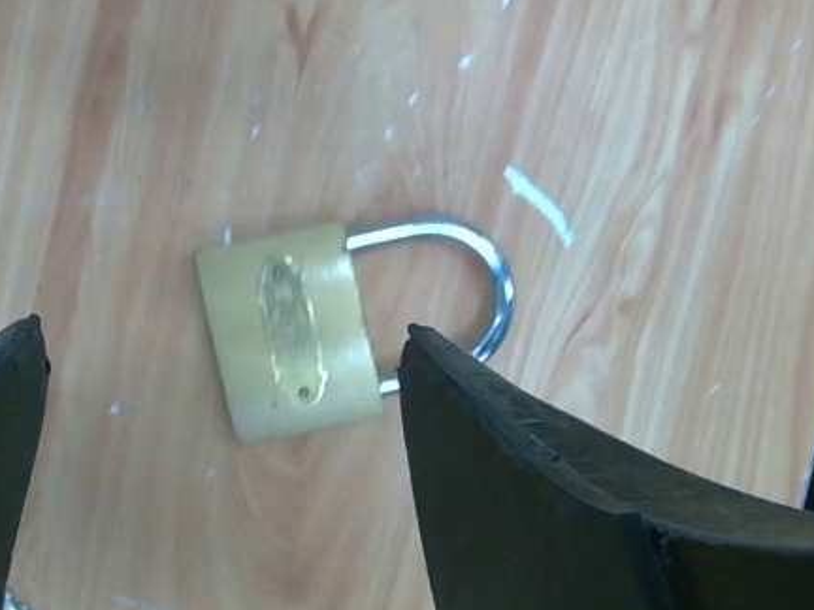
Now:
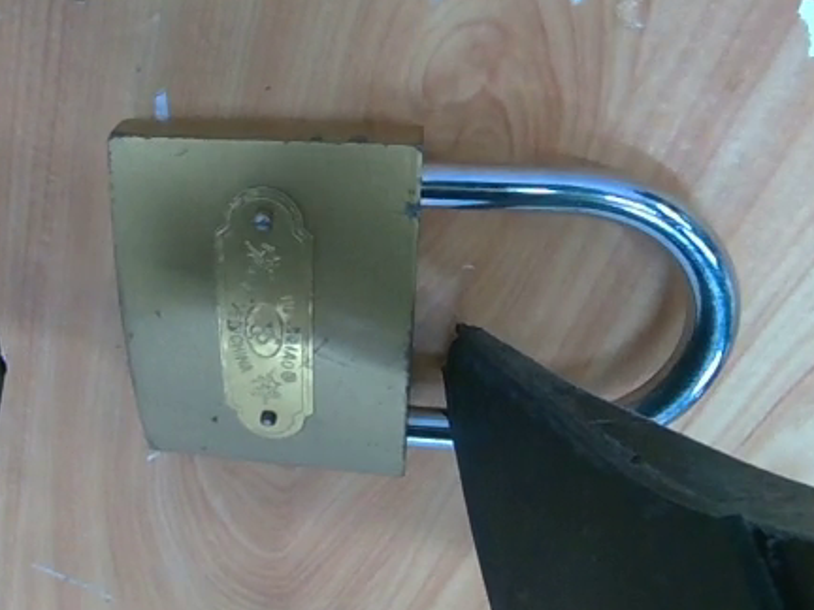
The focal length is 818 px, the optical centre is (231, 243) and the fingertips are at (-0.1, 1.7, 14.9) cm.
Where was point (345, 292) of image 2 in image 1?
[327, 305]
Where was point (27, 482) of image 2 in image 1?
[118, 515]
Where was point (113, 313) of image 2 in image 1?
[194, 362]
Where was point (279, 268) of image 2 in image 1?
[292, 300]
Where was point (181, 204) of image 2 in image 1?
[236, 278]
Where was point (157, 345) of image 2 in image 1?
[234, 355]
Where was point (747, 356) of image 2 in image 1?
[532, 344]
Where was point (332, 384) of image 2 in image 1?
[333, 358]
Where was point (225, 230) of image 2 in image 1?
[261, 286]
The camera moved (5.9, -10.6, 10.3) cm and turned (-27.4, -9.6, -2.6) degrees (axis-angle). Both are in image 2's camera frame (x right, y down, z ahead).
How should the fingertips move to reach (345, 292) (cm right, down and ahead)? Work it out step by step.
Same point in image 1: (327, 305)
Lens distortion: small
With the camera's turn undone = (327, 305) rotated by (27.4, 9.6, 2.6) degrees = (494, -103)
Disparity in y = -103 − 292 = -395 px
Pixels from centre = -103 − 243 = -346 px
Depth = (focal length × move down − pixels from centre × move ahead) ÷ disparity = (818 × (-10.6) − (-346) × 10.3) ÷ (-395) = (-8670.8 − (-3563.8)) ÷ (-395) = -5107 ÷ (-395) = 12.9 cm
Right of the camera = (x − centre x) × depth ÷ focal length = (345 − 231) × 12.9 ÷ 818 = 1.8 cm
Down from the camera = (y − centre y) × depth ÷ focal length = (292 − 243) × 12.9 ÷ 818 = 0.8 cm
Offset = (right, down, depth) − fingertips = (1.8, 0.8, 12.9) − (-0.1, 1.7, 14.9) = (1.9, -0.9, -2.0) cm
Between the fingers? no
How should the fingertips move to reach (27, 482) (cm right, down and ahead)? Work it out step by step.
Same point in image 1: (118, 515)
Lens distortion: small
With the camera's turn undone = (118, 515) rotated by (27.4, 9.6, 2.6) degrees = (257, 110)
Disparity in y = 110 − 482 = -372 px
Pixels from centre = 110 − 243 = -133 px
Depth = (focal length × move down − pixels from centre × move ahead) ÷ disparity = (818 × (-10.6) − (-133) × 10.3) ÷ (-372) = (-8670.8 − (-1369.9)) ÷ (-372) = -7300.9 ÷ (-372) = 19.6 cm
Right of the camera = (x − centre x) × depth ÷ focal length = (27 − 231) × 19.6 ÷ 818 = -4.9 cm
Down from the camera = (y − centre y) × depth ÷ focal length = (482 − 243) × 19.6 ÷ 818 = 5.7 cm
Offset = (right, down, depth) − fingertips = (-4.9, 5.7, 19.6) − (-0.1, 1.7, 14.9) = (-4.8, 4.0, 4.7) cm
Between the fingers? no
